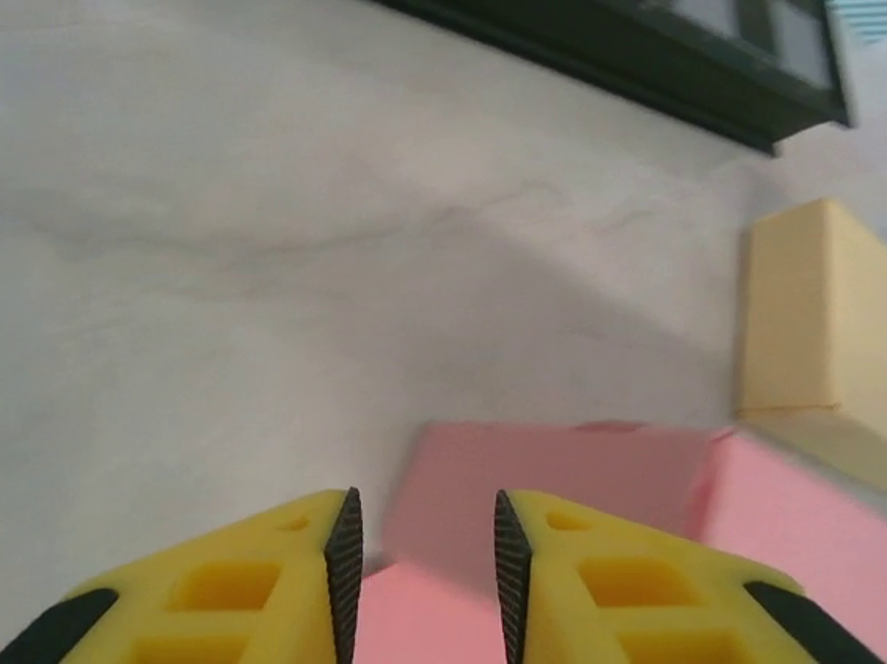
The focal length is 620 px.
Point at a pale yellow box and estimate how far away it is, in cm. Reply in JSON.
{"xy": [837, 338], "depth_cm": 26.2}
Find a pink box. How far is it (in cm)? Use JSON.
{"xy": [719, 490], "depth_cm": 11.1}
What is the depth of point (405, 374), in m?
0.197
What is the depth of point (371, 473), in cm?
18.4
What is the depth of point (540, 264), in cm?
23.8
